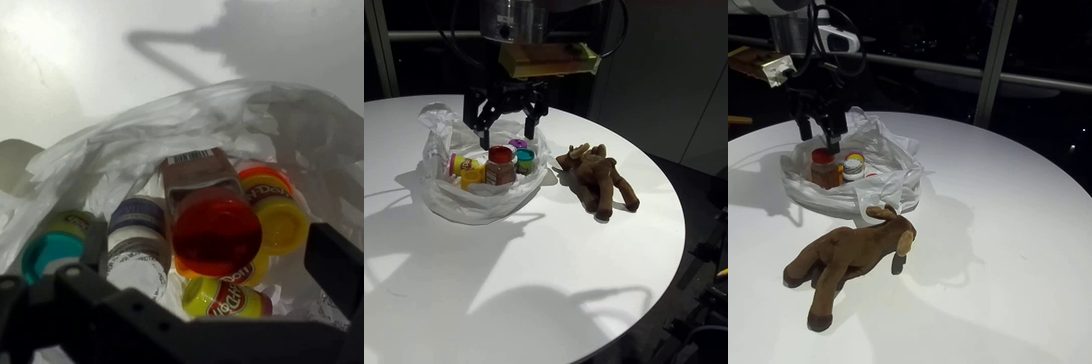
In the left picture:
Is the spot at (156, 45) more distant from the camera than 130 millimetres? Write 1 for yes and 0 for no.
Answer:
1
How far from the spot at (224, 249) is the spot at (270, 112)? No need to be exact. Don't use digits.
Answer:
Ninety-one millimetres
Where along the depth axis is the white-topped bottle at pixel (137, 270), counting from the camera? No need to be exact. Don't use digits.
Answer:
Two hundred thirteen millimetres
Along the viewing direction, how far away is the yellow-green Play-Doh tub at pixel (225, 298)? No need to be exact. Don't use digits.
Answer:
Two hundred eighty-five millimetres
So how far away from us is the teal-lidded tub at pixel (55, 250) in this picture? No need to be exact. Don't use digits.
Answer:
Two hundred forty-one millimetres
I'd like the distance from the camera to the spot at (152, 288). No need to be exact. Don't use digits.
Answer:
Two hundred seventeen millimetres
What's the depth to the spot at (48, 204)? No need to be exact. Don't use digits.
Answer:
Two hundred three millimetres
